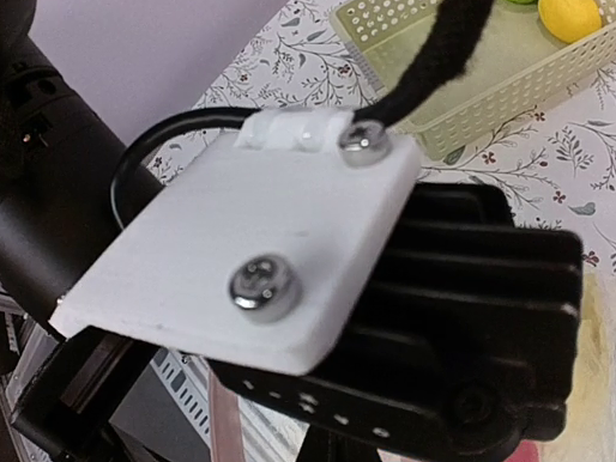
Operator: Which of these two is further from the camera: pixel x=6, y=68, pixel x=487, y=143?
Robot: pixel x=487, y=143
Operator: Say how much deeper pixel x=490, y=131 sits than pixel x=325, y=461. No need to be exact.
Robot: 32 centimeters
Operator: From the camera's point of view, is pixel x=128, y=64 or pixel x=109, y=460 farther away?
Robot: pixel x=128, y=64
